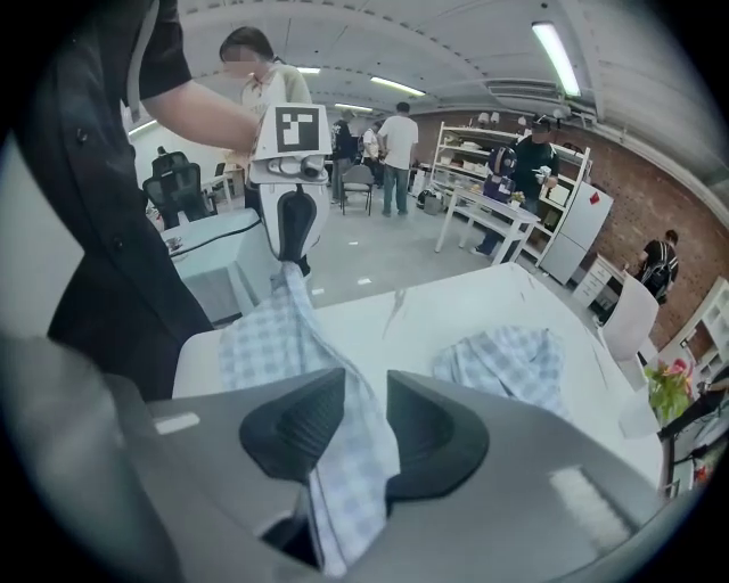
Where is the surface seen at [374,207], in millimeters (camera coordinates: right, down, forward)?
(102, -1469, 3074)

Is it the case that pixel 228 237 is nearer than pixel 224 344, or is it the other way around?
pixel 224 344

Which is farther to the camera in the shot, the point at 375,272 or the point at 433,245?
the point at 433,245

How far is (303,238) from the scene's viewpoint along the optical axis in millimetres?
226

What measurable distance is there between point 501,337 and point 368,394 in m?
0.188

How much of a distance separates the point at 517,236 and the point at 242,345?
199.3cm

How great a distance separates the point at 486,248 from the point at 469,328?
2.340 meters

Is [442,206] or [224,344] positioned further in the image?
[442,206]

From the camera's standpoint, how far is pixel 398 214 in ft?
9.531

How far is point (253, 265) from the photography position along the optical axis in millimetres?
583

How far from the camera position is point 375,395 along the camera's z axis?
0.143m

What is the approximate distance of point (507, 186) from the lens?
3.698 feet

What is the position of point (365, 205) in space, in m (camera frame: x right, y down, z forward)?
(-0.072, -1.541, 3.123)

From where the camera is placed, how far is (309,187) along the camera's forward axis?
0.208 m

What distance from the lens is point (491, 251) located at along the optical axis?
2.003 meters

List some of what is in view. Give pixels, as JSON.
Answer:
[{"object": "brick wall", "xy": [672, 195]}]

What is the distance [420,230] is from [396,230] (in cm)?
40.7

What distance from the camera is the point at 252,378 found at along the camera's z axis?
0.455 feet
